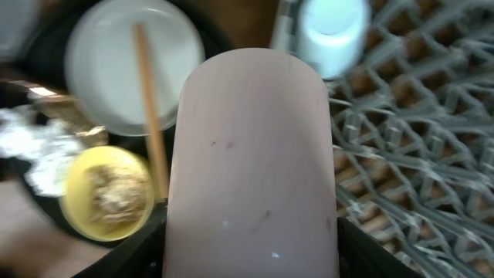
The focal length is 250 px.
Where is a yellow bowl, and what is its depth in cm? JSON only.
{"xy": [100, 155], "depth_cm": 33.0}
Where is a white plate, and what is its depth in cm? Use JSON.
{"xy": [102, 73], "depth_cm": 35.5}
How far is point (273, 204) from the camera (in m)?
0.072
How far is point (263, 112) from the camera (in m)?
0.083
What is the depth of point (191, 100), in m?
0.098
